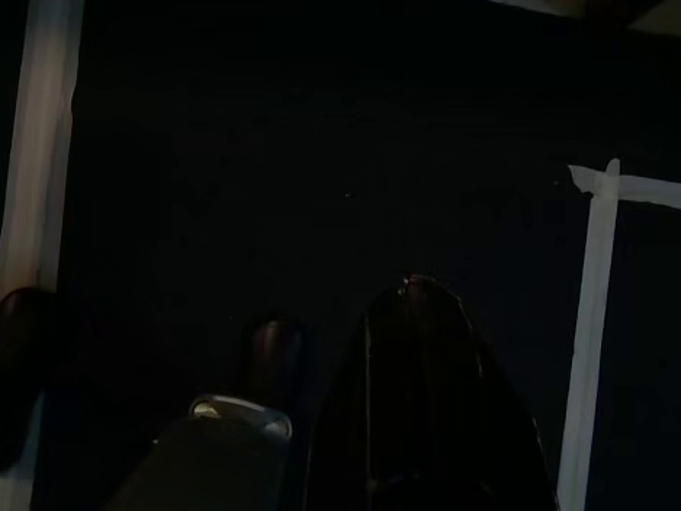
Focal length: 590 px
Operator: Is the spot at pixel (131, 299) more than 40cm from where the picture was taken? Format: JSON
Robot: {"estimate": true}
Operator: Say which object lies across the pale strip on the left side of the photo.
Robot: A dark, rounded object overlaps the pale strip on the left.
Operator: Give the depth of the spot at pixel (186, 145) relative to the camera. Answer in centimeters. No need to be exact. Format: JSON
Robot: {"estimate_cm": 63}
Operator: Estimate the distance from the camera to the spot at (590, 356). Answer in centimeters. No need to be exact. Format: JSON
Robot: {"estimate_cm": 68}
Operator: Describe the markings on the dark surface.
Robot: Pale strips of tape
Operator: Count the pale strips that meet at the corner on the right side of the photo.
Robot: Two pale strips meet at the corner on the right.
